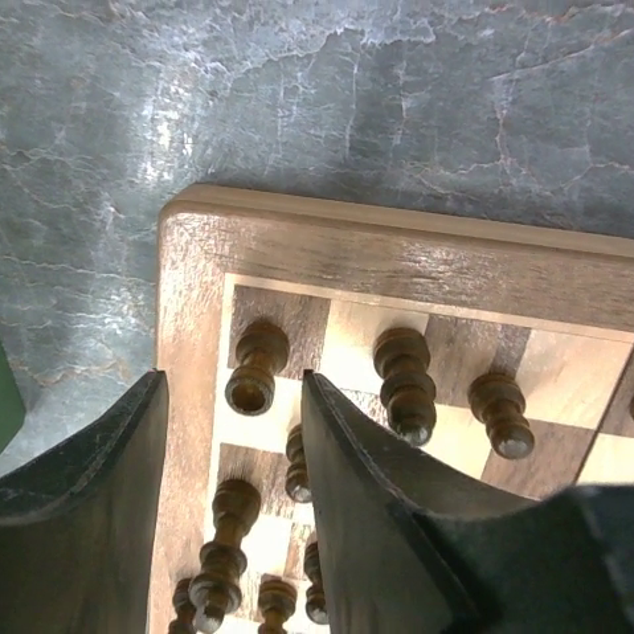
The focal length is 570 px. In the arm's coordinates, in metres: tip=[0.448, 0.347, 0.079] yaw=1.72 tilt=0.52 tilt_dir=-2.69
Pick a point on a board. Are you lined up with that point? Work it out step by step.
Board: pixel (549, 306)
Going straight down, the gripper lands at: (239, 367)
Error right in the picture ≈ 0.086 m
Error up in the picture ≈ 0.013 m
Picture right, in the arm's axes = (cos(yaw), sin(yaw)) = (cos(1.72), sin(1.72)) = (-0.149, 0.989)
Picture up, in the arm's axes = (-sin(yaw), cos(yaw)) = (-0.989, -0.149)
Move = error right · picture right + error up · picture up = 0.086 · (-0.149, 0.989) + 0.013 · (-0.989, -0.149) = (-0.026, 0.083) m
Goal = tip + move = (0.448, 0.347) + (-0.026, 0.083) = (0.422, 0.430) m
Distance to move = √((-0.026)² + 0.083²) = 0.087 m
Lined up (within 0.02 m)? 0.087 ≥ 0.02, so no
